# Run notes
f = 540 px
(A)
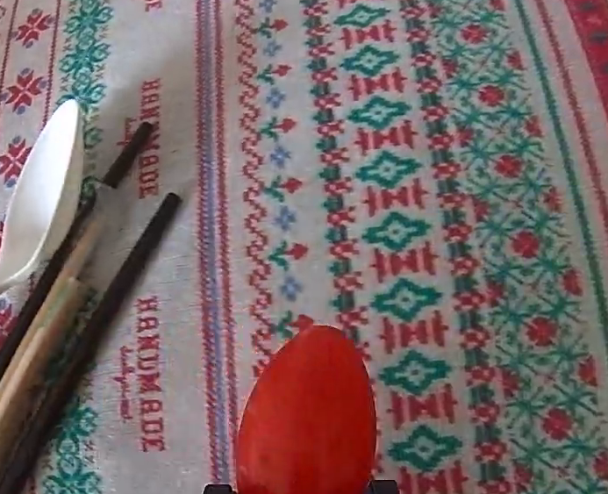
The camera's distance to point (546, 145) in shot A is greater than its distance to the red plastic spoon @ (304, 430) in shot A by 4.9 centimetres.
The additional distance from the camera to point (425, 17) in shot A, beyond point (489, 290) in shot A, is 3.2 centimetres.
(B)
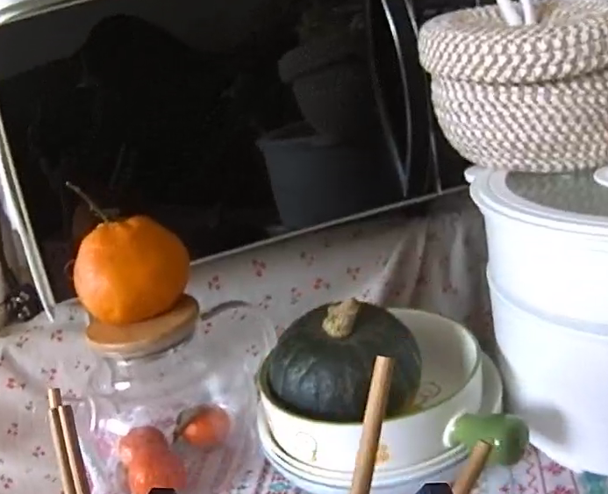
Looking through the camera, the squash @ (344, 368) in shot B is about 39.6 centimetres away.
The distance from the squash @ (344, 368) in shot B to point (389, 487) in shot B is 8.0 centimetres.
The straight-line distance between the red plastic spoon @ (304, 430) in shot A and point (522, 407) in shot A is 5.8 centimetres.
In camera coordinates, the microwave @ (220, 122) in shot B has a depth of 55.0 centimetres.
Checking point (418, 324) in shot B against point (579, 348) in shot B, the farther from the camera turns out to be point (418, 324) in shot B.
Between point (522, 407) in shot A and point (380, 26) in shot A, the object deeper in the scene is point (380, 26) in shot A.
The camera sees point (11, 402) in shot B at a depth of 56.8 centimetres.
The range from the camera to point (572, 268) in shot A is 15.0 centimetres.
